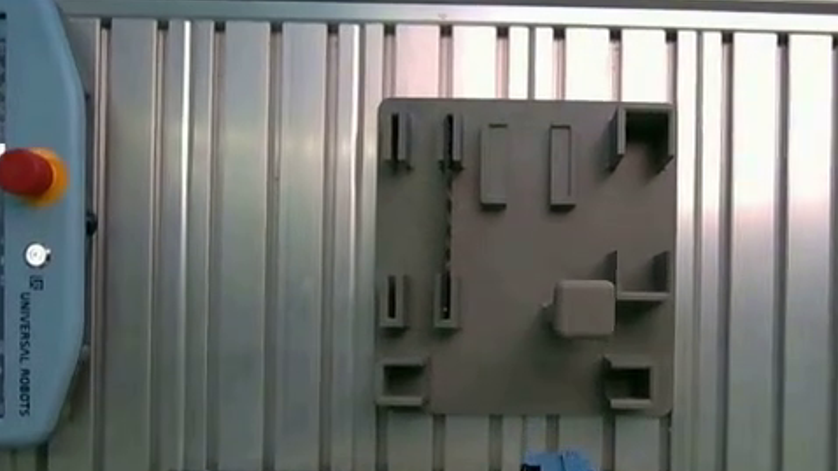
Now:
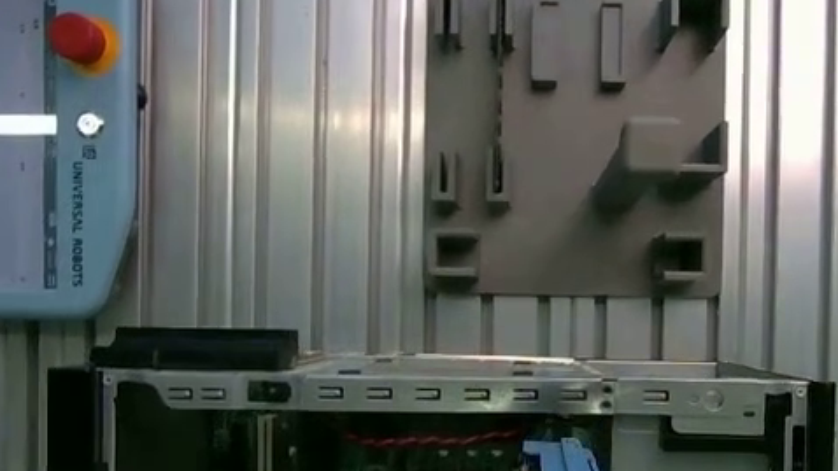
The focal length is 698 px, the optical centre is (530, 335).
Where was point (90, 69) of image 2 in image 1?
[38, 199]
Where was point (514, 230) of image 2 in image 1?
[464, 350]
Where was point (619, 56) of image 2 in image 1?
[568, 178]
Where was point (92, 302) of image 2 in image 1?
[40, 430]
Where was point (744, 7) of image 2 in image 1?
[695, 118]
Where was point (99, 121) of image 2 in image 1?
[46, 252]
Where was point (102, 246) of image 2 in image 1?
[50, 376]
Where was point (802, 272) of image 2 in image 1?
[754, 388]
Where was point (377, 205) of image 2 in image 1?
[328, 324]
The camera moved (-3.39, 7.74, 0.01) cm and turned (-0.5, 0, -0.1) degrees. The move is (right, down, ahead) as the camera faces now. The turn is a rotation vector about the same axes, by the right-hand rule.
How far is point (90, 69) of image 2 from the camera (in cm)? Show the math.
Same point in image 1: (38, 199)
Lens distortion: small
With the camera's turn undone = (38, 199) rotated by (0.5, 0, 0.1) degrees = (37, 192)
Parallax in y = 192 - 69 = 123 px
Pixels from centre = 192 - 335 = -143 px
Depth = (focal length · move down - pixels from centre · move ahead) / parallax = (698 · 7.74 - (-143) · 0.01) / 123 = (5402.52 - (-1.43)) / 123 = 5403.95 / 123 = 43.9 cm
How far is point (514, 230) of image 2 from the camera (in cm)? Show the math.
Same point in image 1: (464, 350)
Lens distortion: small
With the camera's turn undone = (464, 350) rotated by (0.5, 0, 0.1) degrees = (464, 344)
Parallax in y = 344 - 230 = 114 px
Pixels from centre = 344 - 335 = 9 px
Depth = (focal length · move down - pixels from centre · move ahead) / parallax = (698 · 7.74 - 9 · 0.01) / 114 = (5402.52 - 0.09) / 114 = 5402.43 / 114 = 47.4 cm
